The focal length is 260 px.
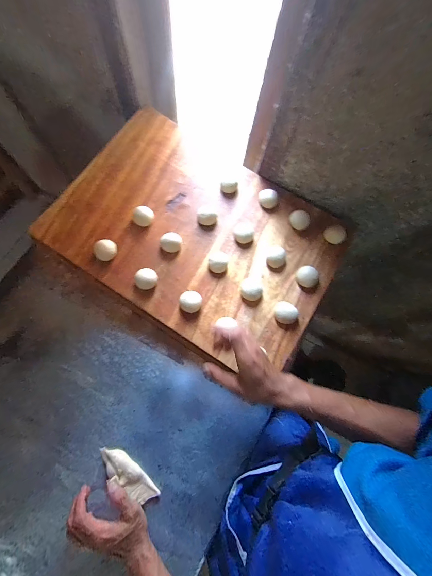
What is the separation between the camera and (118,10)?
20.34 inches

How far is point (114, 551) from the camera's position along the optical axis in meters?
0.41

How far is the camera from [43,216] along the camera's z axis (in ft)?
1.84

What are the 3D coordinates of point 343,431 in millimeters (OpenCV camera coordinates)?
(196, 221, 399)

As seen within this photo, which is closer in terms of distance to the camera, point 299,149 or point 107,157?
point 299,149

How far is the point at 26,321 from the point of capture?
0.54m

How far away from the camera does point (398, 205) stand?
1.780 ft

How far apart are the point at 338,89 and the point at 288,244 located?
0.28 m

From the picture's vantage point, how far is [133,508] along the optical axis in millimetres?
427

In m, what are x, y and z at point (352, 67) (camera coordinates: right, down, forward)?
(0.211, -0.340, 0.400)

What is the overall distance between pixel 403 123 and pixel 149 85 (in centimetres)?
57.7

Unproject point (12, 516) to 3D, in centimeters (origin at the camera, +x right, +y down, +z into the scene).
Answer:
(-35.6, 40.0, 45.3)

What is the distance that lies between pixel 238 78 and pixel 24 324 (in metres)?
0.71

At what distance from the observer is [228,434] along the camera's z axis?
1.661 ft

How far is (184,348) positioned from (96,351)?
17.7cm

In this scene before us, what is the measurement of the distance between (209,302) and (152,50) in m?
0.58

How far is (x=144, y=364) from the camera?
0.53 metres

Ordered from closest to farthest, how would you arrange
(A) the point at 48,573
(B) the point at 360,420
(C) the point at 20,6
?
(B) the point at 360,420, (A) the point at 48,573, (C) the point at 20,6

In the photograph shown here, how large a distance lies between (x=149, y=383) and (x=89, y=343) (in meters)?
0.15

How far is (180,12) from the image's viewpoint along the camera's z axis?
0.52 m

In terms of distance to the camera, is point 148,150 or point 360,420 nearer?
point 360,420

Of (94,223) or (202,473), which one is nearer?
(202,473)

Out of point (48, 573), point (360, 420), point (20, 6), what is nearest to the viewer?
point (360, 420)
